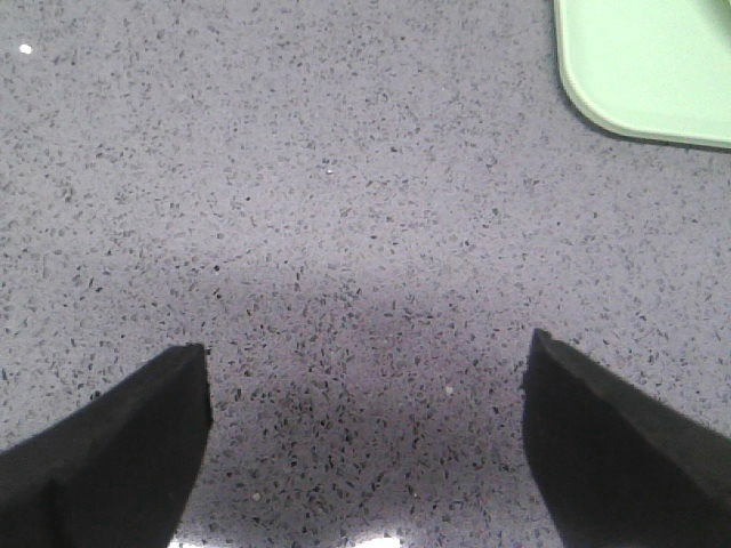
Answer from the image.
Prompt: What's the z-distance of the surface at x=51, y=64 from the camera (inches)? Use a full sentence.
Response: From where the picture was taken, the surface at x=51, y=64 is about 9.6 in away.

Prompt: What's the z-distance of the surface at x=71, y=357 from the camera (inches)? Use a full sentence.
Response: From where the picture was taken, the surface at x=71, y=357 is about 8.1 in away.

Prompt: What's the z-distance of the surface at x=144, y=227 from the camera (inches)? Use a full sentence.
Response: From where the picture was taken, the surface at x=144, y=227 is about 8.8 in away.

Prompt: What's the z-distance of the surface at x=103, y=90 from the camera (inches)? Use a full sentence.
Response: From where the picture was taken, the surface at x=103, y=90 is about 9.5 in away.

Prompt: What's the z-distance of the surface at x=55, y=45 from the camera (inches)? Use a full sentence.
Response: From where the picture was taken, the surface at x=55, y=45 is about 9.7 in away.

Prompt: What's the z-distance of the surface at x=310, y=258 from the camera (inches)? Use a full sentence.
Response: From where the picture was taken, the surface at x=310, y=258 is about 9.0 in away.

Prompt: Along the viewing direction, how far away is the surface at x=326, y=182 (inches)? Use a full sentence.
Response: The distance between the camera and the surface at x=326, y=182 comes out to 9.5 in.

